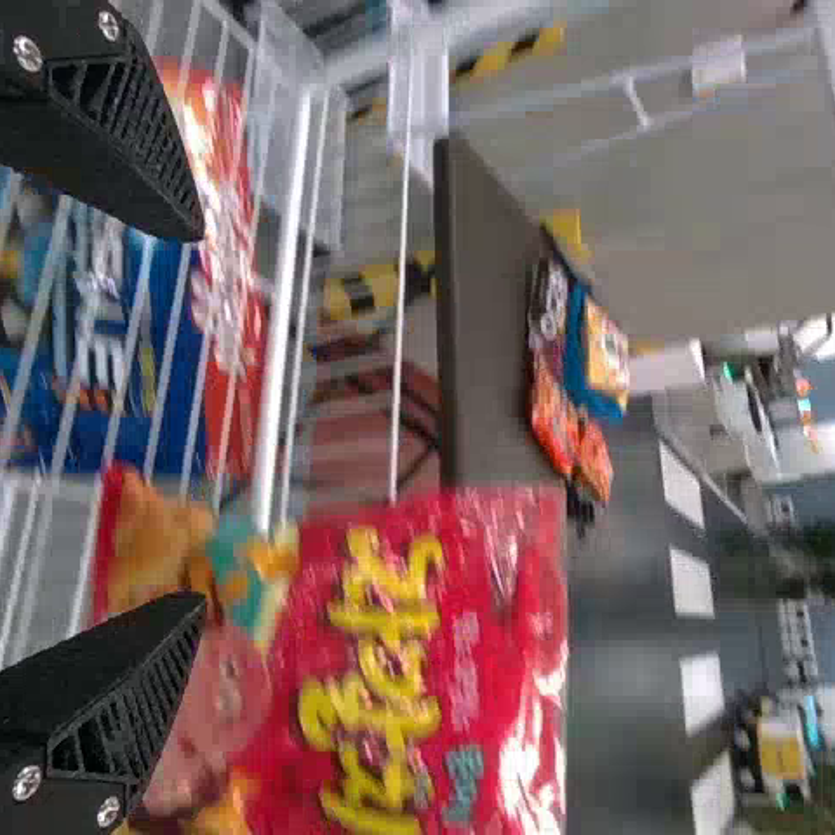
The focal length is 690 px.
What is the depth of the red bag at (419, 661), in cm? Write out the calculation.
True size ≈ 12.8 cm
Edges: (268, 661), (566, 661)
Size in pixels = 566 - 268 = 298 px
Depth = focal length · true size / size in pixels = 690 · 12.8 / 298 = 29.6 cm
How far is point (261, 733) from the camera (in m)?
0.264
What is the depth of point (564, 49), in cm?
182.7
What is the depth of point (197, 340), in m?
0.402
